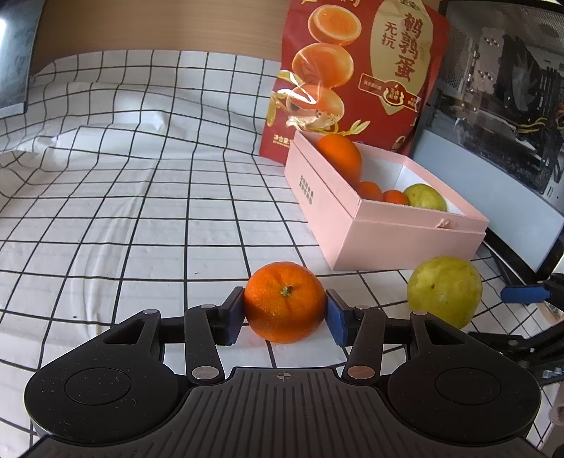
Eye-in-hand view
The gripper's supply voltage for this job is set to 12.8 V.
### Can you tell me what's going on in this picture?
A black gripper reaches toward a piece of fruit on a cloth with a grid pattern, with a pink box holding more fruit behind it.

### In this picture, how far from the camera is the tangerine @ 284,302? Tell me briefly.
Roughly 0.12 meters.

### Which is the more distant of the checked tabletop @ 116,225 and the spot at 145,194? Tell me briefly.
The spot at 145,194 is further.

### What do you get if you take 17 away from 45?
28

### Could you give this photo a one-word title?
Citrus

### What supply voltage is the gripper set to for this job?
The gripper's supply voltage is set to 12.8 V.

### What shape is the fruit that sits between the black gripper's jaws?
Round, slightly flattened

